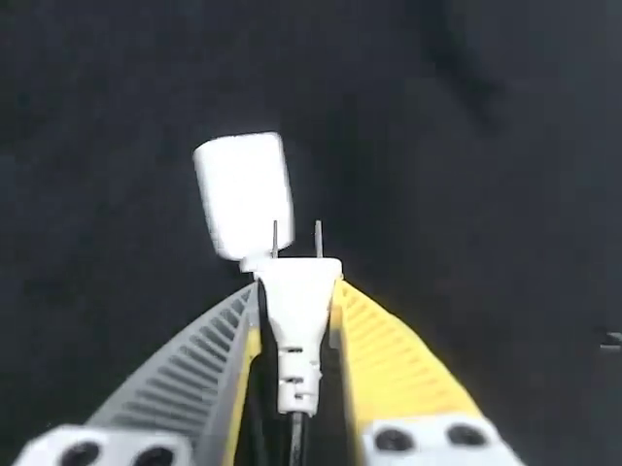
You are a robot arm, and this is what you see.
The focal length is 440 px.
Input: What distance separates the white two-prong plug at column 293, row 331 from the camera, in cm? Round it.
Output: Approximately 12 centimetres.
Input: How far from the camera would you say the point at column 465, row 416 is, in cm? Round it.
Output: Approximately 8 centimetres.
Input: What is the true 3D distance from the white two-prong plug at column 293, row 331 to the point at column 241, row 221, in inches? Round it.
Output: Approximately 3 inches.
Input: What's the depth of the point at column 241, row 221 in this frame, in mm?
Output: Approximately 187 millimetres.
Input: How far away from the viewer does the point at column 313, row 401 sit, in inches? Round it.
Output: Approximately 5 inches.
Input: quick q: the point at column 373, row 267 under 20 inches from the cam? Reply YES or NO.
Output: YES.
